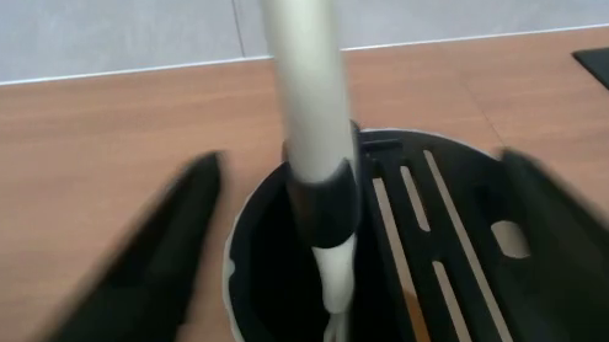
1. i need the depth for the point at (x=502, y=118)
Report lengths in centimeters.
~51.5 cm
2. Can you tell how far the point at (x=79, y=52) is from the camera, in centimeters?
~60.4 cm
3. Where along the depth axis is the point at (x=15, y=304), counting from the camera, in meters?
~0.358 m
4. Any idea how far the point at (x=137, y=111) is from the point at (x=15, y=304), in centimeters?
~26.8 cm
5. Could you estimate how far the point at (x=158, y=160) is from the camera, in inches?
~18.7 in
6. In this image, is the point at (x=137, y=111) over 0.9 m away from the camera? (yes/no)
No
